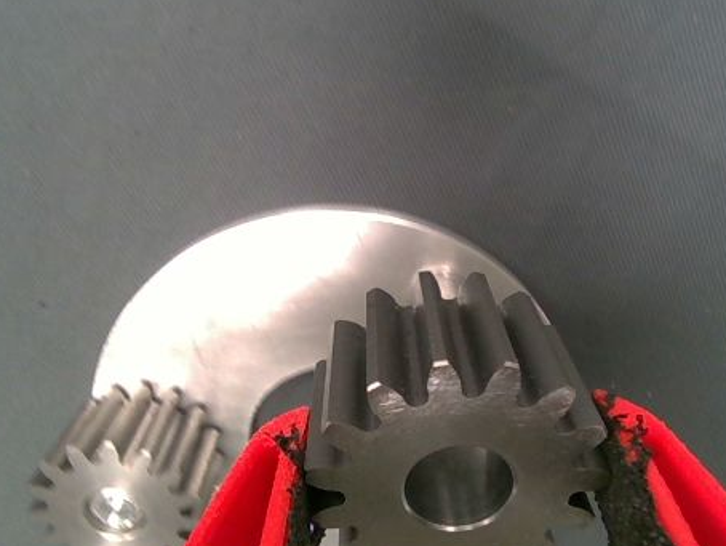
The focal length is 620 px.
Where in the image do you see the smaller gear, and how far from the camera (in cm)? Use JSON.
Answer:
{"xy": [454, 437], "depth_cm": 7.9}

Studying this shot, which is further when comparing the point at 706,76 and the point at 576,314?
the point at 576,314

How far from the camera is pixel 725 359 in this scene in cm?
17.7

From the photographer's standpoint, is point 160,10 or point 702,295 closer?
point 160,10

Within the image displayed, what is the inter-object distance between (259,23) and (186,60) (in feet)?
0.064

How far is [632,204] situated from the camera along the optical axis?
0.158 m

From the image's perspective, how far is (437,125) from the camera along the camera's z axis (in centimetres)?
15.1

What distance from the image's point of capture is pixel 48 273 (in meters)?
0.167

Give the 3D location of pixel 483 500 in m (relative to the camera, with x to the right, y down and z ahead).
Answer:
(0.017, 0.032, 0.088)

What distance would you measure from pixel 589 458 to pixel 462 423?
0.019m

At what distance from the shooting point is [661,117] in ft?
0.490

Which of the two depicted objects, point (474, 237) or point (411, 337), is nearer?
point (411, 337)

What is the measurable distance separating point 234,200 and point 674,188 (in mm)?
115

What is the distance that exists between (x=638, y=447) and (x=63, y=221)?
14.5cm

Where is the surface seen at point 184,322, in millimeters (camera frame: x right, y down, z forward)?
(-46, 13, 164)

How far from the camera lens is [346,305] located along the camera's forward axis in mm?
163

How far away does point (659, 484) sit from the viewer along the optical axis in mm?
71

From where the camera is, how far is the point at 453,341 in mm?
84
